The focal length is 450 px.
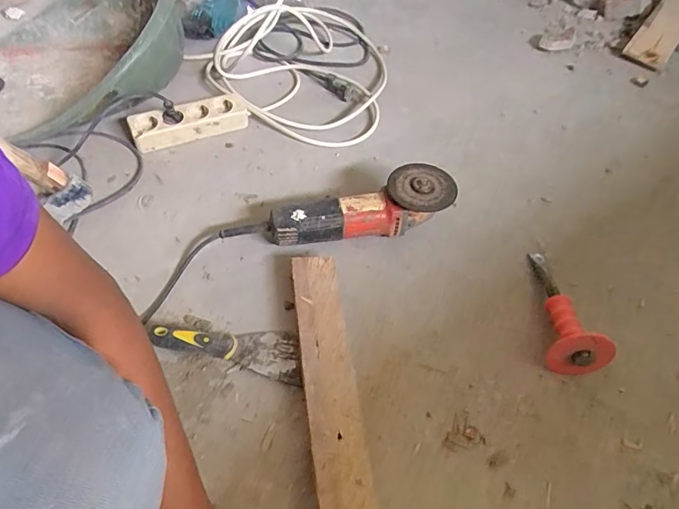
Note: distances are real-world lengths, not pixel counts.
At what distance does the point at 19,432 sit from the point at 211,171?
60.4cm

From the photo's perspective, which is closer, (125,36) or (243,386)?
(243,386)

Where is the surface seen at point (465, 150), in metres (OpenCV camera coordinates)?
(0.233, -0.192, 0.825)

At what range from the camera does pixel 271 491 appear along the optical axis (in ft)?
1.54

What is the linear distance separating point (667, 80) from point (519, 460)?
1056mm

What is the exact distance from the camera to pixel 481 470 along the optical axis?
496mm

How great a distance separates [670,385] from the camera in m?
0.57

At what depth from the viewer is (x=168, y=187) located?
28.70 inches

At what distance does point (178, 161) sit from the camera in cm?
77.2

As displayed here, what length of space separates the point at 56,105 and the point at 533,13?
4.270 feet

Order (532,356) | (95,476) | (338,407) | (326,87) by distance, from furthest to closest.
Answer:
(326,87), (532,356), (338,407), (95,476)

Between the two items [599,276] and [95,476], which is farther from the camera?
[599,276]

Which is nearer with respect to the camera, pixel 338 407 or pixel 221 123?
pixel 338 407

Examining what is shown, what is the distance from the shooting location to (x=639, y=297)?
656 mm

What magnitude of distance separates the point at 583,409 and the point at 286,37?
3.297 ft

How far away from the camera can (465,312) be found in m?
0.62

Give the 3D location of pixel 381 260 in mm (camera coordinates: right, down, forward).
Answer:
(63, 10, 666)

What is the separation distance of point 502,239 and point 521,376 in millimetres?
237

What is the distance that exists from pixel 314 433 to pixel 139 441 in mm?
257

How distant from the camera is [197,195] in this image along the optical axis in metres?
0.72

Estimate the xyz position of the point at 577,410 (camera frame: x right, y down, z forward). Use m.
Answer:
(0.292, 0.192, 0.549)

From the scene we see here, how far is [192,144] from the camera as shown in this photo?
31.25 inches

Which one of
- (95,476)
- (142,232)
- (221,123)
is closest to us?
(95,476)
